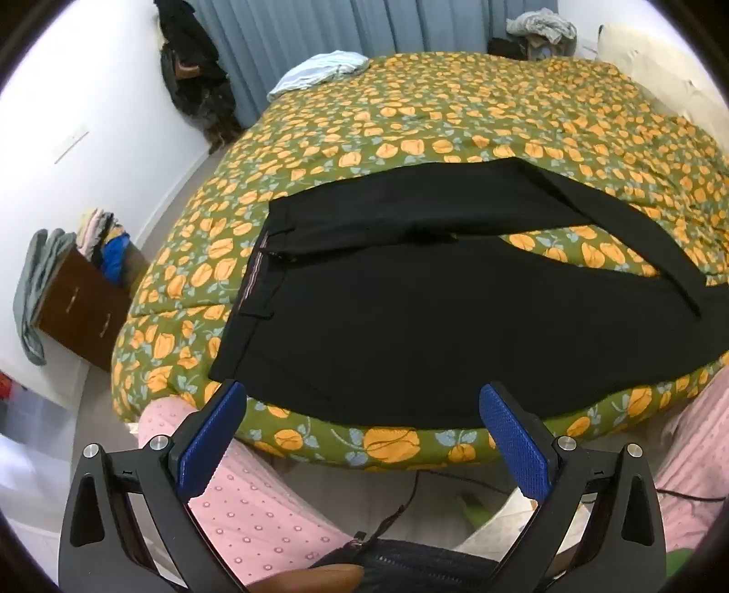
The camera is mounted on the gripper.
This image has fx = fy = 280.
Of the spot at 425,107 and the spot at 357,77, the camera is farther from the spot at 357,77.
The spot at 168,149 appears at a camera distance of 65.0 inches.
The spot at 317,405 sits 10.7 inches from the camera.
The distance separating the spot at 357,77 and the spot at 187,218 is roughly 39.3 inches.
The spot at 361,302 sits 12.7 inches from the camera.
Between the spot at 464,238 and the spot at 187,218, the one lying at greater depth is the spot at 187,218.
